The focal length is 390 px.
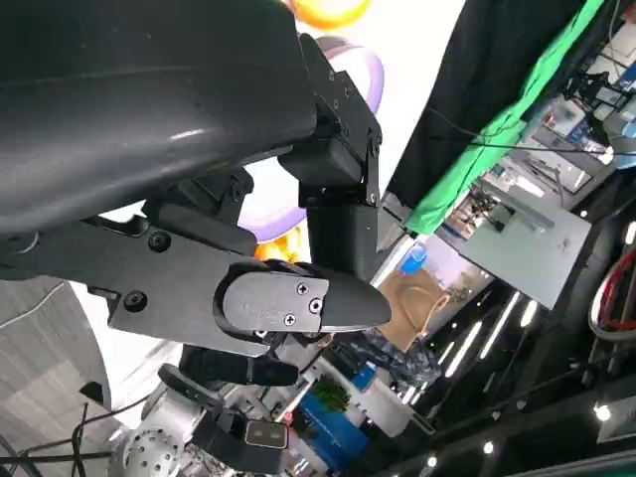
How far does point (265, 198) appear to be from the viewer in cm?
37.5

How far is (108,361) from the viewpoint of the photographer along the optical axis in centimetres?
35.0

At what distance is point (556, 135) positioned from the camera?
16.374 feet

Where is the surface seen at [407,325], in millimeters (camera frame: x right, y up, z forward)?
(327, -332, 1516)

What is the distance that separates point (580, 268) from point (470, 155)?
368.8 cm

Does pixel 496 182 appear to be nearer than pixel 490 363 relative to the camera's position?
Yes

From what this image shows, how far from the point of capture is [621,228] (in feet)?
13.002

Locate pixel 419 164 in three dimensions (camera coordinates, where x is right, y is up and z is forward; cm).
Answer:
(23.0, 18.1, 93.5)

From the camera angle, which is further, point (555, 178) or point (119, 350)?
point (555, 178)

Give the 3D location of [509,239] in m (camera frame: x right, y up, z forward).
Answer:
(0.637, 0.000, 1.337)

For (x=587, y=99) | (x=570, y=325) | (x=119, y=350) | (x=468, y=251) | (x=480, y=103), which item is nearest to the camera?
(x=119, y=350)

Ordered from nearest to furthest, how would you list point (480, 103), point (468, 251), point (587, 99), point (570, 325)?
point (480, 103) < point (587, 99) < point (468, 251) < point (570, 325)

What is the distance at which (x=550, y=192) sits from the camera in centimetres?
473.0

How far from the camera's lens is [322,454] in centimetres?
445.2

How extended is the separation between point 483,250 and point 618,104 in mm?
549

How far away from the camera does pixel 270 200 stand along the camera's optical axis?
386 mm

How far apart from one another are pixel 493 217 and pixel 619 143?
16.98 inches

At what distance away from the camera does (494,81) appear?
753 mm

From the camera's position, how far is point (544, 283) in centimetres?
122.5

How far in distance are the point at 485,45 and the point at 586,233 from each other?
2.998 feet

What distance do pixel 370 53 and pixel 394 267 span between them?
3.431ft

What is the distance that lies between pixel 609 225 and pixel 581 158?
1103 millimetres

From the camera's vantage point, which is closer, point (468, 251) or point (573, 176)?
point (468, 251)
